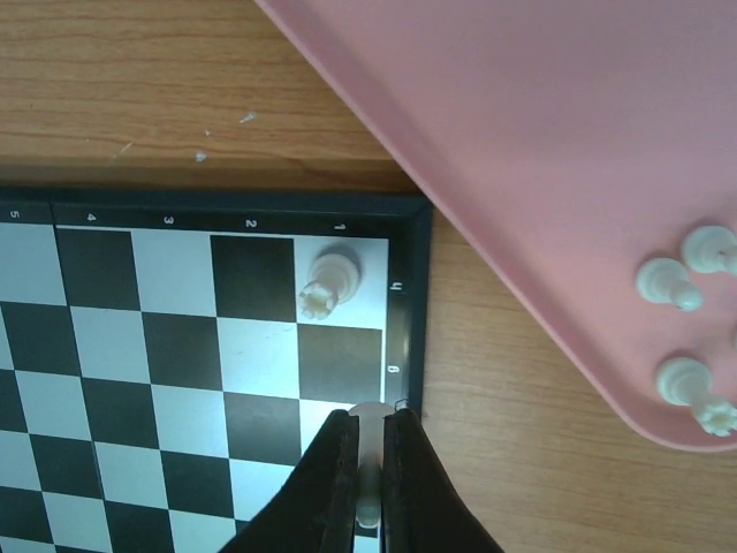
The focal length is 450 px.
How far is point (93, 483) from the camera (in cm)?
20.3
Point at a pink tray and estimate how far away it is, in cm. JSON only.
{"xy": [567, 127], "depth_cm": 14.6}
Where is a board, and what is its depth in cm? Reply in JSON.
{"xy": [169, 379], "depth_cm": 18.1}
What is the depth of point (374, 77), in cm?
15.0
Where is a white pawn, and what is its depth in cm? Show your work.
Pixel: (663, 282)
Endpoints: (637, 275), (698, 289)
Apparent span = sqrt((698 - 637)^2 + (289 - 275)^2) = 63 px
Real span: about 2.0 cm
Distance = focal length * real span / apparent span = 450 * 2.0 / 63 = 14.3 cm
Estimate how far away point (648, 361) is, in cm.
16.3
